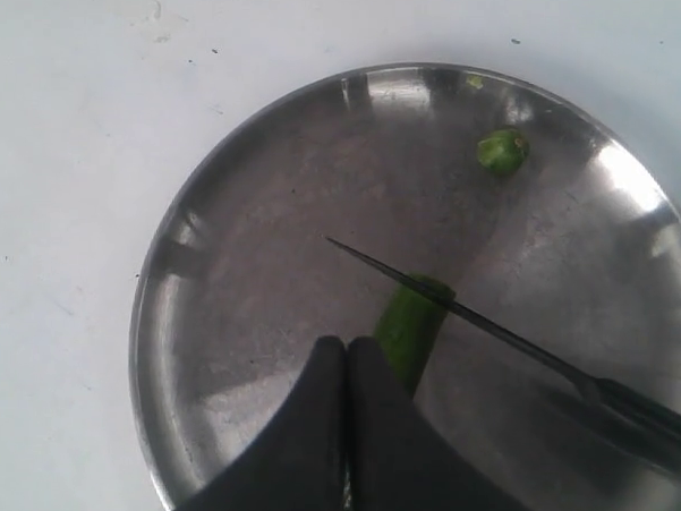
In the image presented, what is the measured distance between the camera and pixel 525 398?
25.2 centimetres

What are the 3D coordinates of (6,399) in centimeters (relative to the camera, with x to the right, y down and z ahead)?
(-15.1, 6.5, 25.7)

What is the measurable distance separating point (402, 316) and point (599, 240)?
10.1cm

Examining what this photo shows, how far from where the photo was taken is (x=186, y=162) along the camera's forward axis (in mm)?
285

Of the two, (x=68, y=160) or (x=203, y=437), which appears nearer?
(x=203, y=437)

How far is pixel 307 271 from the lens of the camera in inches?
10.59

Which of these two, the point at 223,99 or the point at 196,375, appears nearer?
the point at 196,375

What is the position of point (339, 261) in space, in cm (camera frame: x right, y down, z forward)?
(-0.1, 0.3, 27.0)

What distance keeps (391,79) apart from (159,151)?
0.126 m

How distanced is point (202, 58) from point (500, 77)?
159 millimetres

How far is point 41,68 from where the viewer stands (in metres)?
0.303

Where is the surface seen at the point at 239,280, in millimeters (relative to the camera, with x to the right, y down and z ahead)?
(-48, 12, 268)

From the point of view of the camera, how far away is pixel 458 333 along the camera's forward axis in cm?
26.0

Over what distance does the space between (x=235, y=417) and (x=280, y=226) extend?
0.299 ft

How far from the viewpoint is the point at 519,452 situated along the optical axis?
24.7 centimetres

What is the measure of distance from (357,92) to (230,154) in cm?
7.3

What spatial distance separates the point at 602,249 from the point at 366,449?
8.86 inches

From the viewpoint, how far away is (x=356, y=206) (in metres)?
0.277

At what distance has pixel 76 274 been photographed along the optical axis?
0.271m

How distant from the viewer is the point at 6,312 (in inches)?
10.53

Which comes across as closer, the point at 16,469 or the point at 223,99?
the point at 16,469
